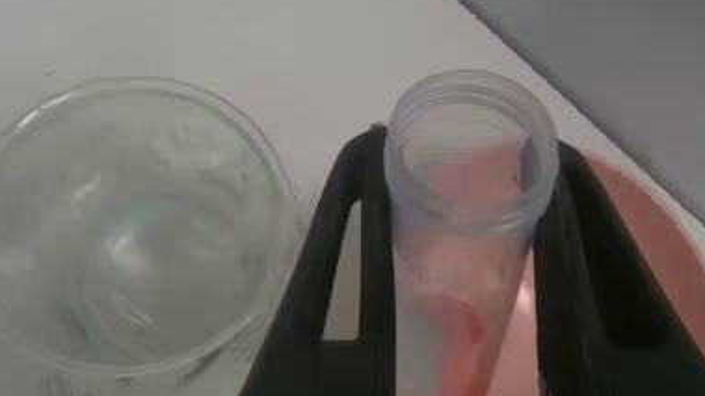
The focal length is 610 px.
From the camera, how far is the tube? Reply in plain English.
The depth is 110 millimetres.
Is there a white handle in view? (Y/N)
N
